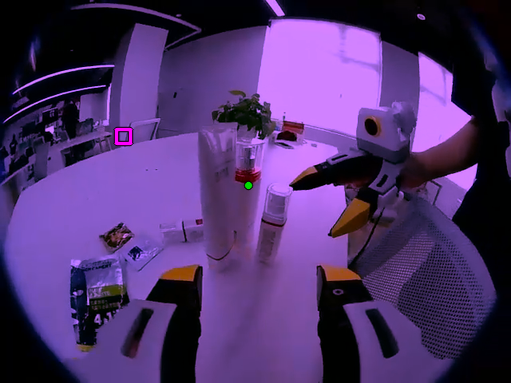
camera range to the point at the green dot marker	20.3 cm
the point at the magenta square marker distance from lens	189.8 cm
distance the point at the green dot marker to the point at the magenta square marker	284.5 cm
